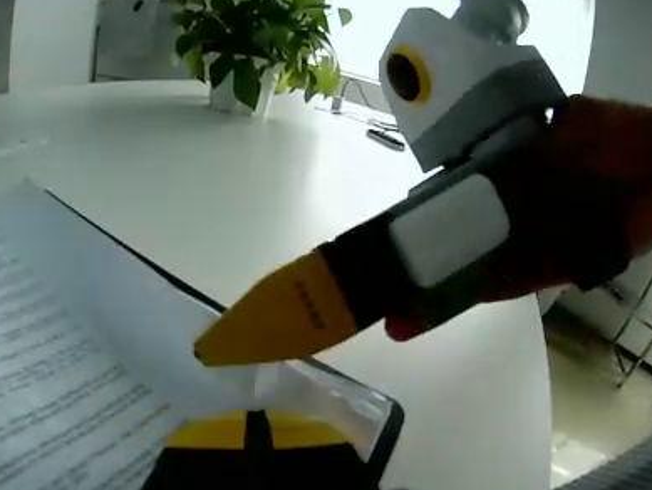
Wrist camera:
Given the surface at (356, 71) and the potted plant @ (258, 22), return the one closer to the camera.
the potted plant @ (258, 22)
Let me know the depth of the surface at (25, 388).
around 8.6 centimetres
So how far away from us is the surface at (20, 202) in this picture?
around 19.4 centimetres
Hey, which is nearer the camera, the surface at (471, 190) or the surface at (41, 237)?
the surface at (471, 190)
Find the depth of the surface at (232, 349).
around 10.1 centimetres
For this image, determine the depth of the surface at (151, 370).
around 11.9 centimetres
